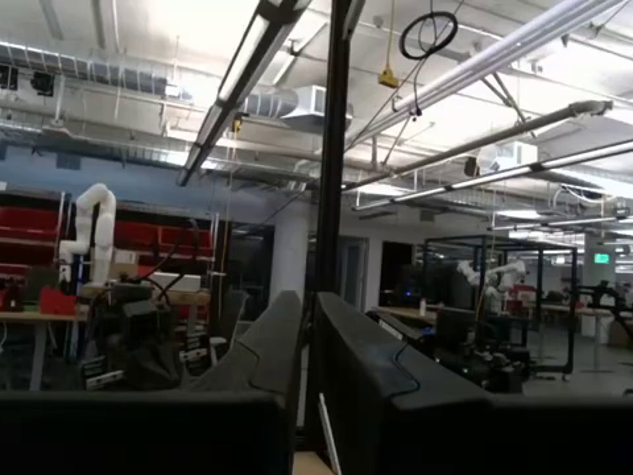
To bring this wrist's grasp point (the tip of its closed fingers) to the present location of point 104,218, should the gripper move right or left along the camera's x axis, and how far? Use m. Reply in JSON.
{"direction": "left", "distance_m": 1.190}

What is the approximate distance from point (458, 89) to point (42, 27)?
9.336 ft

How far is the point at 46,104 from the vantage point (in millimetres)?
3573

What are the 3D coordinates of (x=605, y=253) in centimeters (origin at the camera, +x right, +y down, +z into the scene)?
(298.4, 17.3, 468.0)

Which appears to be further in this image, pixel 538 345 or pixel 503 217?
pixel 503 217

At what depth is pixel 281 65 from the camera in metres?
2.899

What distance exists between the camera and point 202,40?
2.874 m

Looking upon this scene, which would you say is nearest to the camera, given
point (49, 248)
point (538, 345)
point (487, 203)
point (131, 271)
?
point (131, 271)

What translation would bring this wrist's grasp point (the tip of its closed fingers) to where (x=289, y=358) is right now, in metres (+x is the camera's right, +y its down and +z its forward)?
(-0.004, 0.000, -0.040)

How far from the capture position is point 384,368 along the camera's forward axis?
0.068 metres

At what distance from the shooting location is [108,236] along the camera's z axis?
232.9cm

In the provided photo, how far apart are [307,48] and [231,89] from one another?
588 millimetres

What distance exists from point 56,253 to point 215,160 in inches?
68.16

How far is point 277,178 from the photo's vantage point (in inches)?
183.64

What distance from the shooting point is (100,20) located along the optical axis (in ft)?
8.988

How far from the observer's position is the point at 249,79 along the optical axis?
2353 mm

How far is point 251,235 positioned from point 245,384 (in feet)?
15.126

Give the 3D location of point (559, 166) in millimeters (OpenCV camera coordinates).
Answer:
(2147, -626, 3986)

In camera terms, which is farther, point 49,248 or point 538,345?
point 538,345

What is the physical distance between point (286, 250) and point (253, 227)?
441 mm

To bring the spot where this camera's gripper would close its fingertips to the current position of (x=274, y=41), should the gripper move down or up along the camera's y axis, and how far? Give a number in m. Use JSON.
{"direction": "up", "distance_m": 0.924}

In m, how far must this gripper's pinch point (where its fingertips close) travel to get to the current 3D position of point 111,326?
0.573

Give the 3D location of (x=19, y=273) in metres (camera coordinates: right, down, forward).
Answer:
(-2.447, 0.298, 3.277)

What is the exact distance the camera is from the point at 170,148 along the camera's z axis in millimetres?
4005

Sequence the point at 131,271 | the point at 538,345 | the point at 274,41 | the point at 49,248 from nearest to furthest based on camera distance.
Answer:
1. the point at 274,41
2. the point at 131,271
3. the point at 49,248
4. the point at 538,345

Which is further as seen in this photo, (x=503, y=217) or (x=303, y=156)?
(x=503, y=217)

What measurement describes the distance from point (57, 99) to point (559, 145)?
14.921 feet
